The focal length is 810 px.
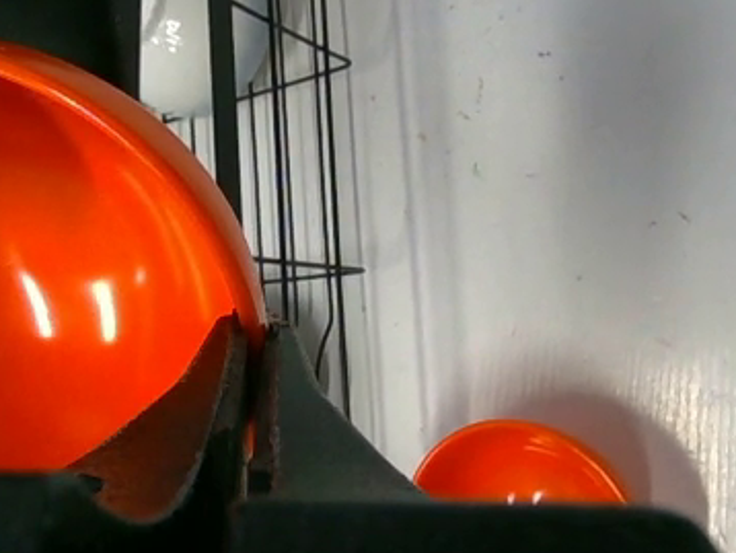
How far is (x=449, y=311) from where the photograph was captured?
44.5 cm

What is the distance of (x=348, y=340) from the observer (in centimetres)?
47.7

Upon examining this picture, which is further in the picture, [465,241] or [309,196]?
[309,196]

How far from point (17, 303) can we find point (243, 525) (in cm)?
16.8

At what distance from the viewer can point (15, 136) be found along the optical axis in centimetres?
16.0

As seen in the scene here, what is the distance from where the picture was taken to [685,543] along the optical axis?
3.5 centimetres

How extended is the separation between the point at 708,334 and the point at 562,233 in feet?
0.267

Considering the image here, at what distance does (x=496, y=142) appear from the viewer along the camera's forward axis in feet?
1.416

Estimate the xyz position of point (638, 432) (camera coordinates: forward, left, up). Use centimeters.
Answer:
(39.3, -12.6, -7.3)

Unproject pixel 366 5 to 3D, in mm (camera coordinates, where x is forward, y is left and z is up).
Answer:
(474, 1, 161)

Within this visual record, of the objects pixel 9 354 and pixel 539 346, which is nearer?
pixel 9 354

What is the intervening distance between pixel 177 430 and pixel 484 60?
37.9 centimetres

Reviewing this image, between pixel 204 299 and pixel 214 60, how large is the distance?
201mm

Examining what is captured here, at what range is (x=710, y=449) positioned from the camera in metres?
0.377

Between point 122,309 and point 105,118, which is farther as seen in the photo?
point 122,309

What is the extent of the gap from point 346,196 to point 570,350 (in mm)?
157

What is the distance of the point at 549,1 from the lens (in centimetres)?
41.7

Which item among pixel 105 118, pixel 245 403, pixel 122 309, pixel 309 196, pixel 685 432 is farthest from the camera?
pixel 309 196

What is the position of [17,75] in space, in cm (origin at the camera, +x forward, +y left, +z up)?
(12.5, 5.7, 3.3)

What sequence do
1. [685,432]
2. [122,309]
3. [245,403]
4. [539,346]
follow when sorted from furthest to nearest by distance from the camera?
[539,346]
[685,432]
[122,309]
[245,403]

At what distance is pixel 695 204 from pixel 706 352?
67 millimetres

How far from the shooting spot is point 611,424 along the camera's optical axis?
399 millimetres

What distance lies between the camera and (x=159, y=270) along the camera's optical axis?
172 millimetres
